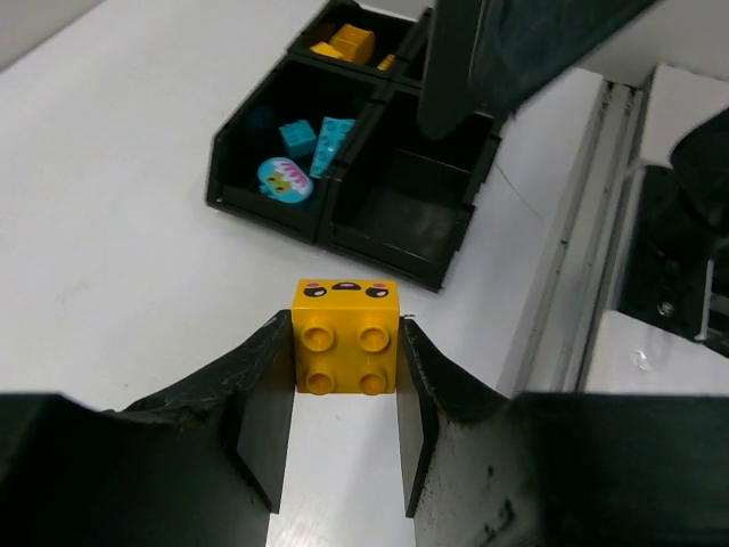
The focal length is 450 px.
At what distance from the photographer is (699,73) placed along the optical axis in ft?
1.897

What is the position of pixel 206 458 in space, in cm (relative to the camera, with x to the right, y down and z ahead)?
(-2.4, 2.7, 6.7)

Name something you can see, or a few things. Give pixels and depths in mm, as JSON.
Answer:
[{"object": "black four-compartment tray", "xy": [273, 211], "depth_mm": 416}]

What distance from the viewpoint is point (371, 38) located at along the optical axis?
56.3cm

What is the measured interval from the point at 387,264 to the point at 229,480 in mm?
325

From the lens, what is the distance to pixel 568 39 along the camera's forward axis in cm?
9.3

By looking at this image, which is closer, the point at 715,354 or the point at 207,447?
the point at 207,447

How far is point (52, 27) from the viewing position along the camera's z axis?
60.0 cm

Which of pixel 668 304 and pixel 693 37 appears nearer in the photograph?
pixel 668 304

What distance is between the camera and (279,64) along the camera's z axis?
1.510 feet

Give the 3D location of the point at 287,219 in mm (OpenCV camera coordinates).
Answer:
(-71, -54, 414)

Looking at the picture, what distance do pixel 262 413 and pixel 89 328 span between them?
1.206 feet

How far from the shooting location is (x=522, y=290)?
0.425 m

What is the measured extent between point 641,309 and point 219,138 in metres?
0.417

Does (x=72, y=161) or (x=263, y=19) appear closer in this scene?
(x=72, y=161)

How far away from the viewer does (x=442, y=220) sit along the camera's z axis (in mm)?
460

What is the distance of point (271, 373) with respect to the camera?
10.8cm

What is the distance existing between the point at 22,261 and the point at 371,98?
373mm
